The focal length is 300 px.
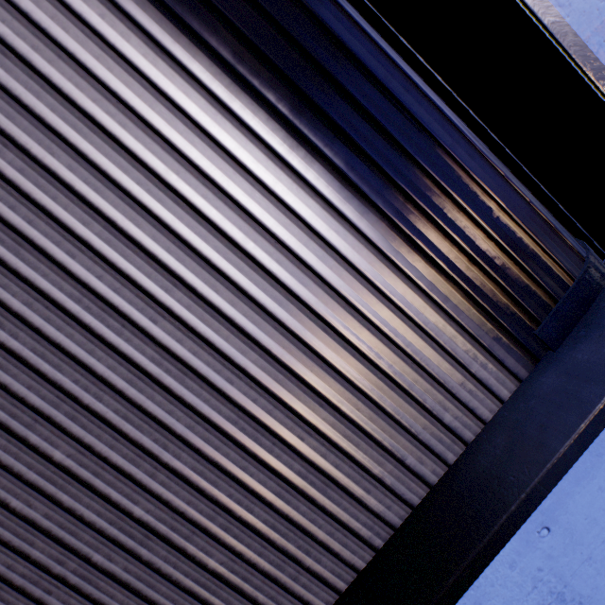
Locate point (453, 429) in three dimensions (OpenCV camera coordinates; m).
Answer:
(0.73, 0.62, 1.47)

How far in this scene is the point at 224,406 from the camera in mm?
1360

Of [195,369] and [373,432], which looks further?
[373,432]

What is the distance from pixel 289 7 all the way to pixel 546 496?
2221 mm

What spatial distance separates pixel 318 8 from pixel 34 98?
122 centimetres

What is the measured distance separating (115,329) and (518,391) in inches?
74.1

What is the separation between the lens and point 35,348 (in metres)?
1.27

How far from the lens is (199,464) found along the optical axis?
4.49ft

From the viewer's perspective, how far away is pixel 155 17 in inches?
48.3

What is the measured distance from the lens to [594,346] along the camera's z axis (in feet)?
4.35

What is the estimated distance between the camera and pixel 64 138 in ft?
4.02

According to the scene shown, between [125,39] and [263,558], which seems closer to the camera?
[125,39]

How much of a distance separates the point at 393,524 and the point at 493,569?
43cm

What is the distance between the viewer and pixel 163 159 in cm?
126

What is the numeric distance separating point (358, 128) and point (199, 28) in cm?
76

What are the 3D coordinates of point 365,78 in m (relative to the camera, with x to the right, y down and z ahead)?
(0.27, -0.98, 1.32)

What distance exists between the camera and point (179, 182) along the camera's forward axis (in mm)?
1277

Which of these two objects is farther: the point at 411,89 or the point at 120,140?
the point at 411,89

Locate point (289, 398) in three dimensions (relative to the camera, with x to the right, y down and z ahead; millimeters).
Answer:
(-58, 440, 1386)

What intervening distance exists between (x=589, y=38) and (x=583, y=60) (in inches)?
3.2

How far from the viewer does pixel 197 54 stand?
1.25m
